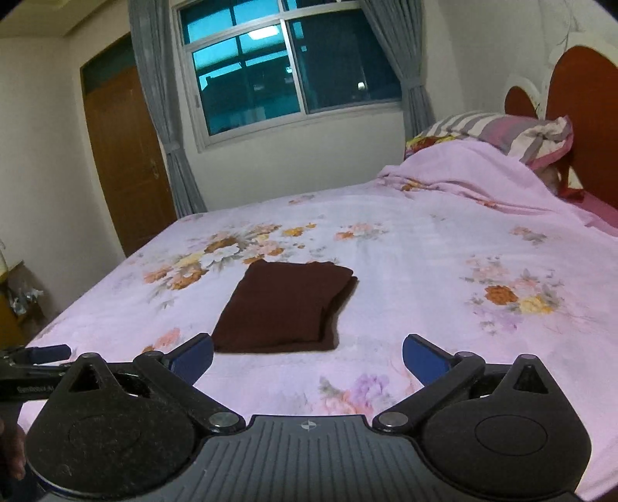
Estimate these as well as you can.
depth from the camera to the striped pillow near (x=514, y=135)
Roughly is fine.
732 millimetres
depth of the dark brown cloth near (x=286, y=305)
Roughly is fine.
519 millimetres
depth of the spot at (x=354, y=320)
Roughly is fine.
449 millimetres
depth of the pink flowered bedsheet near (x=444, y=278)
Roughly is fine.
500 millimetres
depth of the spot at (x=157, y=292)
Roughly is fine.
712 millimetres
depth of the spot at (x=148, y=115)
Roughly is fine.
1959 millimetres
